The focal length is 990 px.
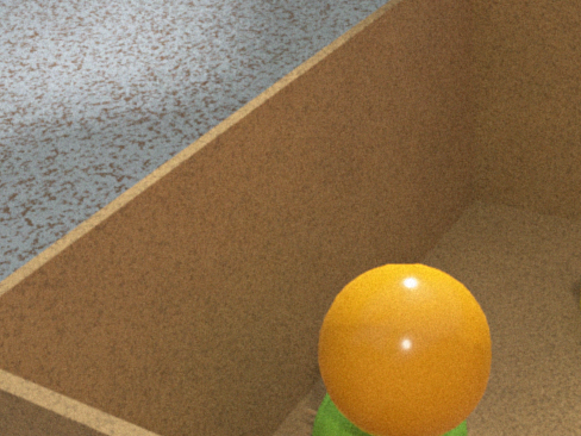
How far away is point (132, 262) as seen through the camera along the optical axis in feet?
1.21

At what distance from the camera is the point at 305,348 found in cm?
49.7

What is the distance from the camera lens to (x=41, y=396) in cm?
27.3

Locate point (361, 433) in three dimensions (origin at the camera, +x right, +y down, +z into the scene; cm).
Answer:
(2.8, 8.6, 39.6)

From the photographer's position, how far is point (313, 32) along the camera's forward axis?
94.5 centimetres

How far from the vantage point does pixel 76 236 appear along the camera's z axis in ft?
1.13

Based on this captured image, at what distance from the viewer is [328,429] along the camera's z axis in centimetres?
40.7

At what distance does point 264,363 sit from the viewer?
0.47 metres

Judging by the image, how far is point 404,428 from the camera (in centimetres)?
35.2

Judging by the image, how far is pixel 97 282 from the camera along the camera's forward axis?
35.5 cm
